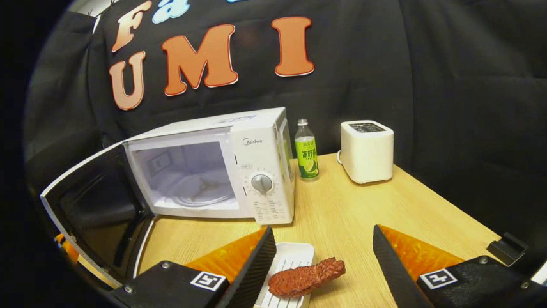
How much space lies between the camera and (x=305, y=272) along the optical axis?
0.22 metres

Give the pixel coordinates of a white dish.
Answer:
(292, 307)

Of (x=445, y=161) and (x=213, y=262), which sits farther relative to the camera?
(x=445, y=161)

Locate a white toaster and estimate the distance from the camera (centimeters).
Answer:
(366, 151), 51.4 centimeters

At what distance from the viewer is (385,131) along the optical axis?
0.50 metres

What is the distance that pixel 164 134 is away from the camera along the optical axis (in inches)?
16.53

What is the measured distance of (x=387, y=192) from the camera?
48.1 centimetres

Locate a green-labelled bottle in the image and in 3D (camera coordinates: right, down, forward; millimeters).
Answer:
[306,150], at (99, -12, 609)

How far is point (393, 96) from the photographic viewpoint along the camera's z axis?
766 mm

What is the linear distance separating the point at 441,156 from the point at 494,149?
0.28 meters

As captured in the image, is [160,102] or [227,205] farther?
[160,102]

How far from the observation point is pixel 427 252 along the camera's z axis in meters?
0.08

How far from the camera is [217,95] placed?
829 millimetres

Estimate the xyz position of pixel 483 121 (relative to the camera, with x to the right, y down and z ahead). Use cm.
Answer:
(73.6, -11.9, 42.4)

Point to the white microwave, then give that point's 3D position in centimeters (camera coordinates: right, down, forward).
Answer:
[212, 173], at (-21.7, 7.9, 69.4)

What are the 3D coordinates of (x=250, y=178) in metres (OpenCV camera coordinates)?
(-0.046, 0.054, 0.390)

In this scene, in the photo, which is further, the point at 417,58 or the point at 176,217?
the point at 417,58

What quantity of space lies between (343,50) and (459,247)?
86.7 cm

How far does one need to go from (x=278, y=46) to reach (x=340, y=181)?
0.64 metres

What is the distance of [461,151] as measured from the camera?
0.55 meters

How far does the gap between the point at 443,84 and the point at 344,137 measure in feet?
1.75
